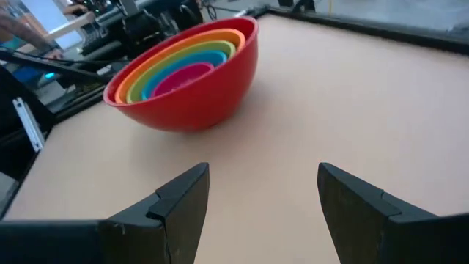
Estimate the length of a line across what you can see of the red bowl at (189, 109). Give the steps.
Physical size ~ 20.1 cm
Edge pixels: (125, 114), (257, 48)
Size in the image = sqrt((257 - 125)**2 + (114 - 48)**2) = 148 px
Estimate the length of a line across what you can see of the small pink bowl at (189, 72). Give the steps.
Physical size ~ 11.6 cm
Edge pixels: (151, 92), (210, 63)
Size in the image = sqrt((210 - 151)**2 + (92 - 63)**2) = 66 px
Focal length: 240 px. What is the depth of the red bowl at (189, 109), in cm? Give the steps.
Depth = focal length * physical size / size in the image = 240 * 20.1 / 148 = 32.6 cm
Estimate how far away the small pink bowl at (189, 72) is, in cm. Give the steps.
Depth = focal length * physical size / size in the image = 240 * 11.6 / 66 = 42.2 cm
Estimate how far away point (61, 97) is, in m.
0.81
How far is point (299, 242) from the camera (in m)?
0.21
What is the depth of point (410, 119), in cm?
26.3
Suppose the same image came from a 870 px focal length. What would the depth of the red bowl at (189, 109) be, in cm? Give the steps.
Depth = focal length * physical size / size in the image = 870 * 20.1 / 148 = 118.2 cm
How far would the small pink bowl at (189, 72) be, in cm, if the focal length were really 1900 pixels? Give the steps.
Depth = focal length * physical size / size in the image = 1900 * 11.6 / 66 = 333.9 cm
